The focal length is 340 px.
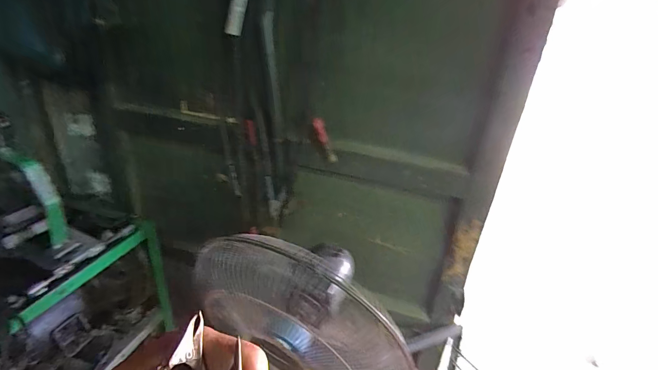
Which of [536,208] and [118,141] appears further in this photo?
[536,208]

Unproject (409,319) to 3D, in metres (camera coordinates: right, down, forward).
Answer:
(0.252, 0.421, 1.050)

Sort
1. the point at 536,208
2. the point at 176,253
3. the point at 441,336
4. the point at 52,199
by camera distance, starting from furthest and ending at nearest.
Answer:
the point at 536,208 > the point at 176,253 > the point at 441,336 > the point at 52,199

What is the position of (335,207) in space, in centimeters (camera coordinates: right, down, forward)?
(1.8, 6.9, 101.7)

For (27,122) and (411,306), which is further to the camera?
(27,122)

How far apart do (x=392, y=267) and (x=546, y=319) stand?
4.461ft

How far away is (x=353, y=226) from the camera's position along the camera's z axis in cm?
103.1

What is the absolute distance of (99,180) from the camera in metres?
1.31

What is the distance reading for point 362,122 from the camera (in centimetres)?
84.8

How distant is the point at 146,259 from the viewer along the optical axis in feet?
4.39

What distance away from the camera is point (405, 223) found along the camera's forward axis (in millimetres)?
983

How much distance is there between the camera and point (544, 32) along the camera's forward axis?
0.67 meters

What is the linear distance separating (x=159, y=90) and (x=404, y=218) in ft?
2.74

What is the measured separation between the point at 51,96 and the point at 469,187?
4.463 feet

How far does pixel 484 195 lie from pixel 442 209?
0.12 metres

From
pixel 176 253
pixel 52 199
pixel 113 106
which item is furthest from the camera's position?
pixel 176 253

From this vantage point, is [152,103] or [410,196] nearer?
[410,196]

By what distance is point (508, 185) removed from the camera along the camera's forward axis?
1604mm

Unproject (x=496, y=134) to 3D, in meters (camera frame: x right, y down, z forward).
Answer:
(0.397, -0.121, 0.798)

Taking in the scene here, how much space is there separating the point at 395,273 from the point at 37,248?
3.248 feet

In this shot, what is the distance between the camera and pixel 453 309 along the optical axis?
0.95m

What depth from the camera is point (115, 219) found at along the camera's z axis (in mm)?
1176

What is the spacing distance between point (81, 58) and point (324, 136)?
2.671 ft
